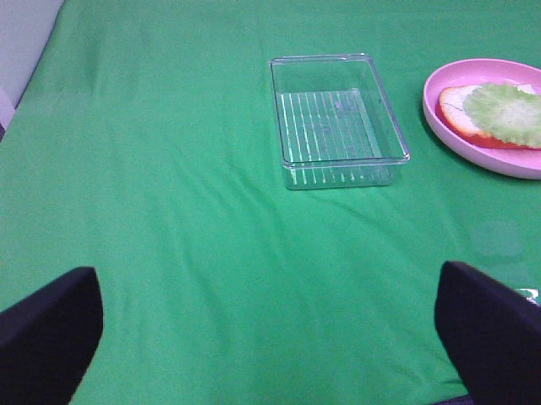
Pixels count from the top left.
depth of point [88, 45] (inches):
25.2
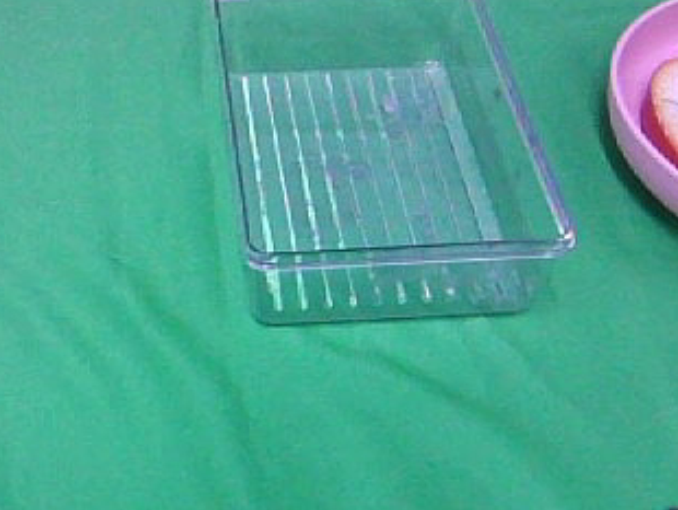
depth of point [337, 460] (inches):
16.6
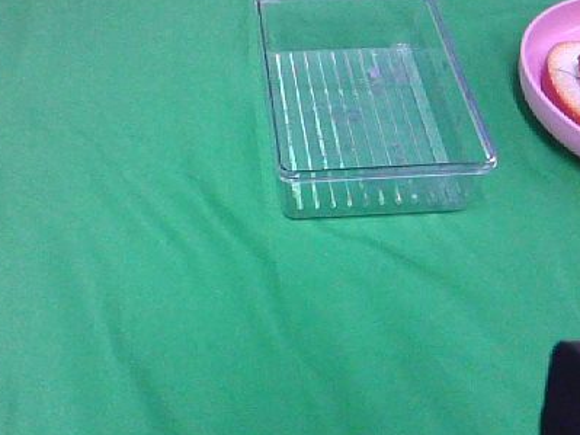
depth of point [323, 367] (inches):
15.7
